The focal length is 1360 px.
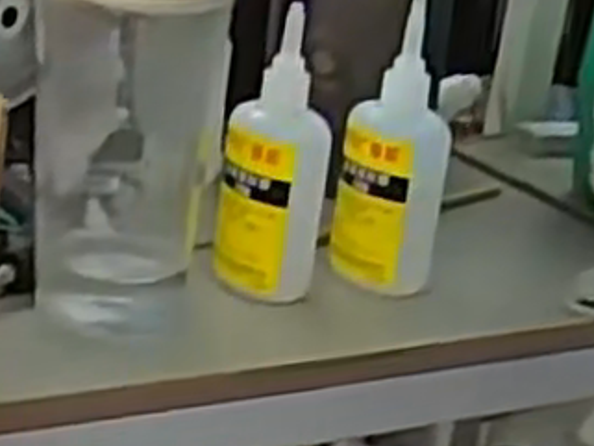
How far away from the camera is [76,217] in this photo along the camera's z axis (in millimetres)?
646

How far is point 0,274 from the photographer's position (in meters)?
0.620

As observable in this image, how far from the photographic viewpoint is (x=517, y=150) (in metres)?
0.995

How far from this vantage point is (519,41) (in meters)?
1.059

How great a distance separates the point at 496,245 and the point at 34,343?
359mm

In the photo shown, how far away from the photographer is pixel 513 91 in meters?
1.067

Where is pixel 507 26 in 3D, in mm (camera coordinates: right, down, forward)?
(159, -148, 1067)

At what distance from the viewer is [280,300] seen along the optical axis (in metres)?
0.666

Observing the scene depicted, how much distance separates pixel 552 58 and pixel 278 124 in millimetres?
444

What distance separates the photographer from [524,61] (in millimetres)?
1059

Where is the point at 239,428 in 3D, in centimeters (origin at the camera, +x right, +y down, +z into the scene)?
(-2.8, 10.1, 66.7)

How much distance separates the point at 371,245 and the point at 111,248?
13.4 cm

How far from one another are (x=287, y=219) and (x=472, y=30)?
49.0 cm

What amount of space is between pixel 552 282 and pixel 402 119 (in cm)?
21.2

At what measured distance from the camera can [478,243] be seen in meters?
0.882

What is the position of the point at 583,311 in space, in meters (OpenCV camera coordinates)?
(0.144, 0.045, 0.705)

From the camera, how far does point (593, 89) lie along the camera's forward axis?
0.830m
